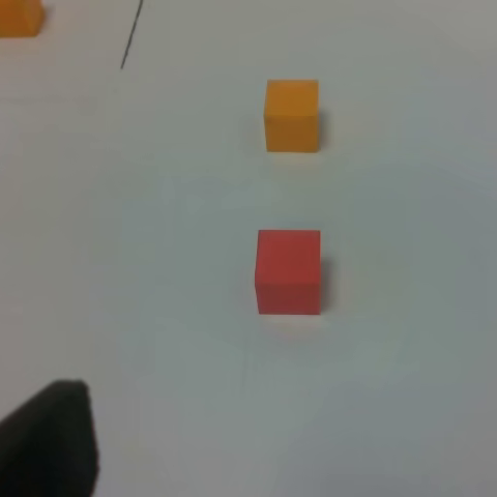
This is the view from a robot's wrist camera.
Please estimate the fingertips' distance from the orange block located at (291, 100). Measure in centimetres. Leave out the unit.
39
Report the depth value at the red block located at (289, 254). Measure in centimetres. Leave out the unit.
40
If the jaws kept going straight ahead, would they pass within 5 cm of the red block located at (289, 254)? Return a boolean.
false
